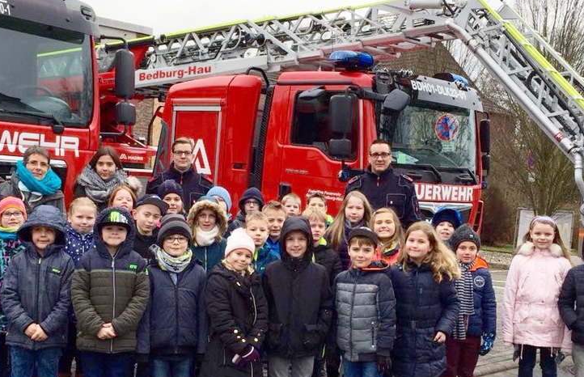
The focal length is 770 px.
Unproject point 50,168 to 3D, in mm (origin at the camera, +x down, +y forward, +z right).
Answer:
(-156, 5999, -1892)

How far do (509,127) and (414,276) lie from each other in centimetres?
1571

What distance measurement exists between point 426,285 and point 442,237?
1095 millimetres

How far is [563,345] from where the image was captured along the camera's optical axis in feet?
19.1

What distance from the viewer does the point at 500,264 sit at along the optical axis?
17.5 metres

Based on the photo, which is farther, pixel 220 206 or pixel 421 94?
pixel 421 94

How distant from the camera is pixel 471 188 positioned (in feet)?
28.6

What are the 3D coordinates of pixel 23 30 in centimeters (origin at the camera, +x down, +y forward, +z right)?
(-133, 645, -225)

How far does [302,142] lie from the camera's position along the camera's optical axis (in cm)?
823

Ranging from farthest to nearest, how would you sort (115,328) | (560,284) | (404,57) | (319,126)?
1. (404,57)
2. (319,126)
3. (560,284)
4. (115,328)

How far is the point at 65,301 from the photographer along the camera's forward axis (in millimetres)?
4512

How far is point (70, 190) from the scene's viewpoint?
6.58 m

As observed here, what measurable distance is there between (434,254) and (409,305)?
14.7 inches

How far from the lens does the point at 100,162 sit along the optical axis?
5994mm

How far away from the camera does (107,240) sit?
4522 mm

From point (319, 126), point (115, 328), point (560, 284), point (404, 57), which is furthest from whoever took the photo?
point (404, 57)

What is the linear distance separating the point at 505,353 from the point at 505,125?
41.6ft

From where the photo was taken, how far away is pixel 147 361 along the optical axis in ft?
15.5

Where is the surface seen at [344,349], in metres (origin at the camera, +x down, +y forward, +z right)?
(1.01, 4.86, 0.33)

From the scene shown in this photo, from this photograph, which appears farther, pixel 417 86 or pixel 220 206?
pixel 417 86

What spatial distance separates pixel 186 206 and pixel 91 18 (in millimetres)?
1949

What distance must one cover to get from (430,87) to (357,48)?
208cm

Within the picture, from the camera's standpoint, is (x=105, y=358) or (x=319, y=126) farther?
(x=319, y=126)
